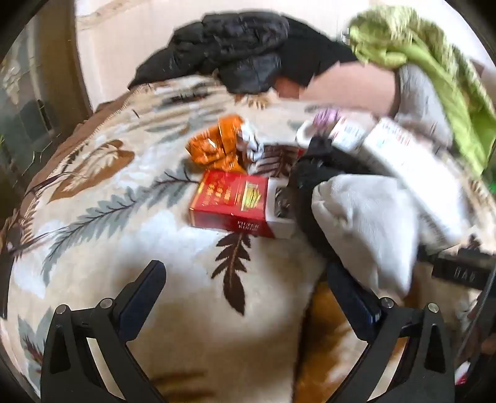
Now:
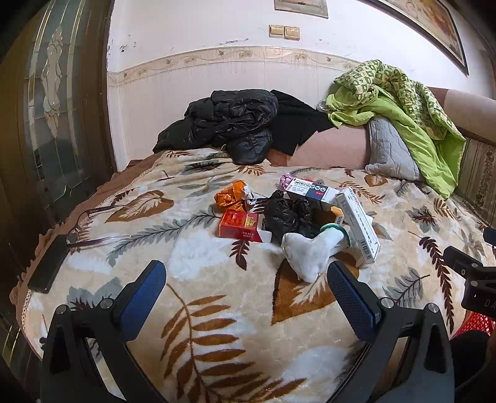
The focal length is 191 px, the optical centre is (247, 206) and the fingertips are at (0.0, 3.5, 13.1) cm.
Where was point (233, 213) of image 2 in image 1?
[220, 177]
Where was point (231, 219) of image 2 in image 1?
[216, 192]
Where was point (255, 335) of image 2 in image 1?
out of view
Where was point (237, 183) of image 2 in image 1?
[228, 121]
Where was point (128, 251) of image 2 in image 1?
[62, 257]
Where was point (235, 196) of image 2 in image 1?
[225, 144]
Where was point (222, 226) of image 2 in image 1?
[197, 210]
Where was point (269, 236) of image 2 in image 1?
[289, 228]
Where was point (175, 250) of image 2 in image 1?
[118, 259]
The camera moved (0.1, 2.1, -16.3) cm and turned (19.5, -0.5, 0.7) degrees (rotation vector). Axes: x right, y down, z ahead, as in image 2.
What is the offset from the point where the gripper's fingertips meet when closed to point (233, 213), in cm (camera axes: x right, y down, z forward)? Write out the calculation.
Match in image 1: (220, 177)
Lens distortion: small
Corrected for the turn = (220, 177) rotated by (-19.5, 0.5, -0.7) degrees = (222, 243)
Parallax in y = 243 - 213 = 30 px
Pixels from centre = 243 - 206 = 37 px
Depth = (focal length * move down - pixels from centre * move ahead) / parallax = (191 * 2.1 - 37 * (-16.3)) / 30 = (401.1 - (-603.1)) / 30 = 1004.2 / 30 = 33.5 cm
Right of the camera = (x - centre x) * depth / focal length = (233 - 247) * 33.5 / 191 = -2.5 cm
Down from the camera = (y - centre y) * depth / focal length = (213 - 206) * 33.5 / 191 = 1.2 cm
From the fingertips = (right, down, depth) - fingertips = (-2.5, 1.2, 33.5) - (0.0, 3.5, 13.1) = (-2.5, -2.3, 20.4) cm
Would the fingertips close on that exact spot? no
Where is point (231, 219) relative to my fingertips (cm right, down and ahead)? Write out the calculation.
Match in image 1: (216, 192)
Lens distortion: small
Corrected for the turn = (216, 192) rotated by (-19.5, 0.5, -0.7) degrees = (217, 259)
Parallax in y = 259 - 219 = 40 px
Pixels from centre = 259 - 206 = 53 px
Depth = (focal length * move down - pixels from centre * move ahead) / parallax = (191 * 2.1 - 53 * (-16.3)) / 40 = (401.1 - (-863.9)) / 40 = 1265 / 40 = 31.6 cm
Right of the camera ≈ -2.5 cm
Down from the camera ≈ 2.2 cm
From the fingertips = (right, down, depth) - fingertips = (-2.5, 2.2, 31.6) - (0.0, 3.5, 13.1) = (-2.5, -1.3, 18.5) cm
Would the fingertips close on that exact spot? no
